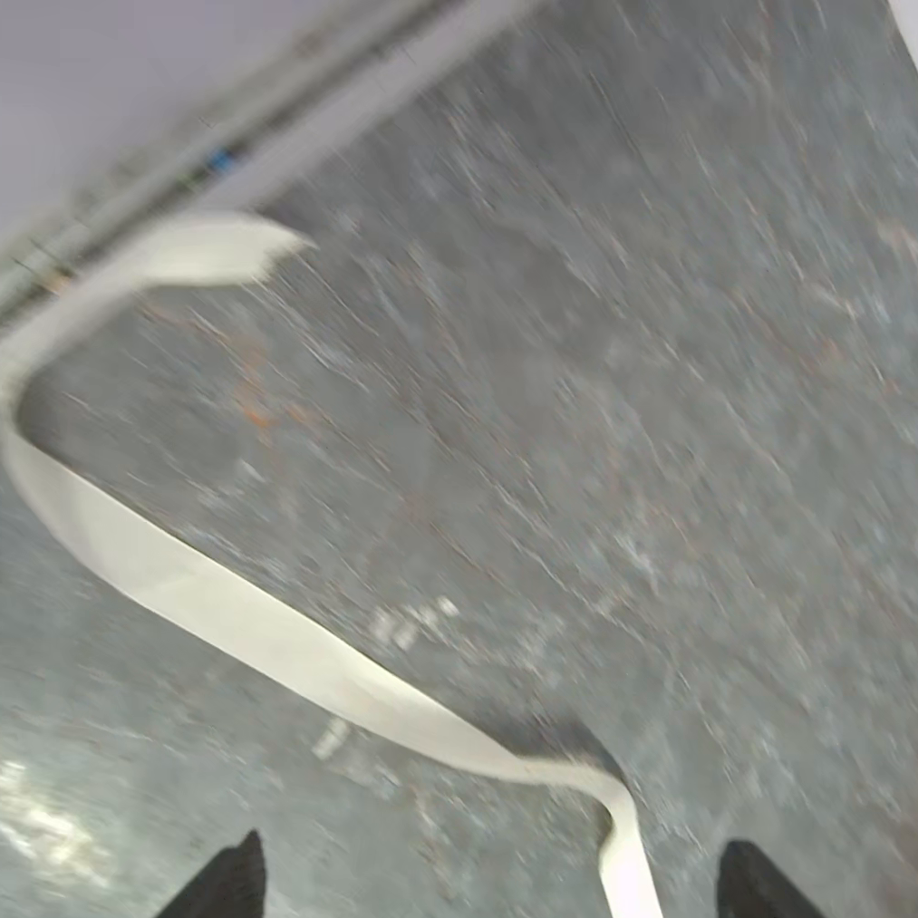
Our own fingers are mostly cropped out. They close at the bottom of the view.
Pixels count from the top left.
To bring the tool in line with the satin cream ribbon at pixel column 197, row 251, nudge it left.
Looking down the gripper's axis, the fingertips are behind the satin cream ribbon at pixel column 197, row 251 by 7.4 in.
